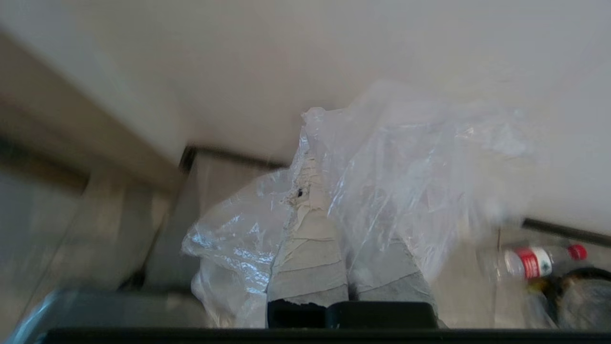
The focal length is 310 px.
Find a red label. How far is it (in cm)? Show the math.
Location: (525, 252)
Endpoints: (523, 248), (535, 277)
Size in pixels = sqrt((535 - 523)^2 + (277 - 248)^2) = 31 px
Actual size: about 6.4 cm
Depth = focal length * actual size / size in pixels = 310 * 6.4 / 31 = 64.0 cm
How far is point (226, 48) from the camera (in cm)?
41.7
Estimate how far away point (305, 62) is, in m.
0.40
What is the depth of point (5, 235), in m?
0.81
